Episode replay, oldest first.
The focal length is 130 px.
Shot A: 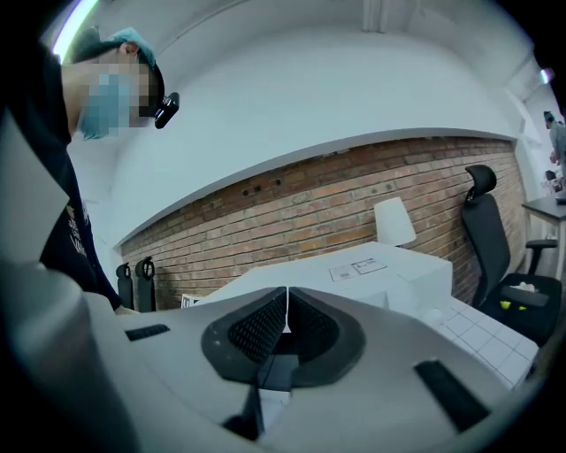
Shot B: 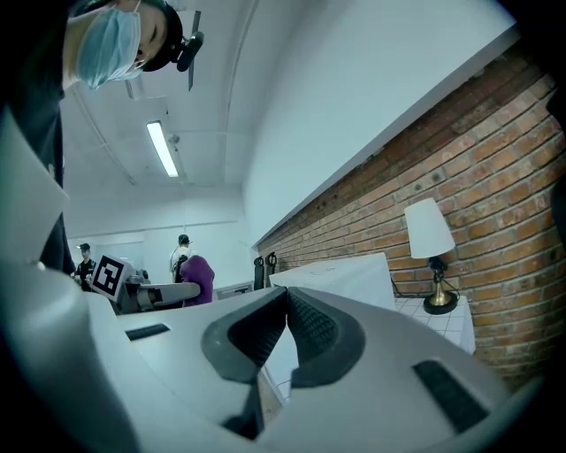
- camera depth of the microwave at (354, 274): 0.314 m
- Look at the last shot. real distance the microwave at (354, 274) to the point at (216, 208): 3.256 m
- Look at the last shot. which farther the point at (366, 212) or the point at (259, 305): The point at (366, 212)
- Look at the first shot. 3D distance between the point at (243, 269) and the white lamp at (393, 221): 0.743 m
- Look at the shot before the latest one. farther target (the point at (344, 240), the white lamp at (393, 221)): The point at (344, 240)
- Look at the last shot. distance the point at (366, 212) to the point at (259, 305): 0.728 m
